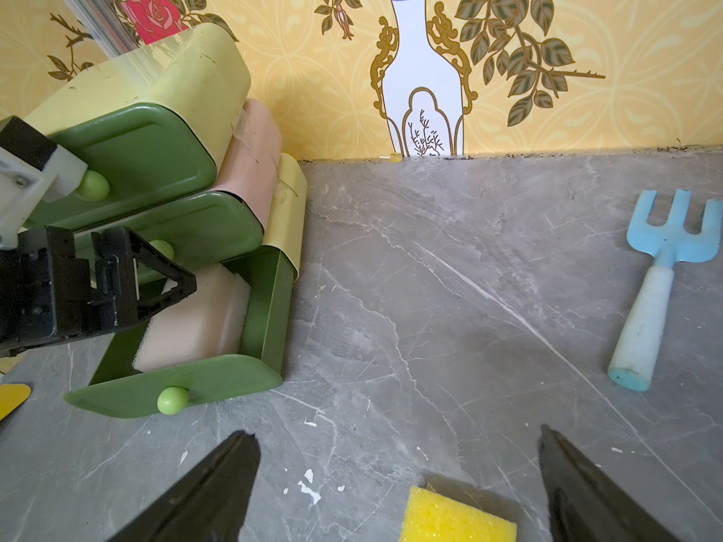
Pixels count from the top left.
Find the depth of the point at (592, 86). 36.4 cm
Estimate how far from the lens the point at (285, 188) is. 43.0 cm
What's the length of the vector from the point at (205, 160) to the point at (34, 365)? 43.8 cm
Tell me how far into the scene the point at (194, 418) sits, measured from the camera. 33.2 cm
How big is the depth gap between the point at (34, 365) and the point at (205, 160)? 19.6 cm
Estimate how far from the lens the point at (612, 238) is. 29.9 cm
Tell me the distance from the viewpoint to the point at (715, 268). 24.7 cm
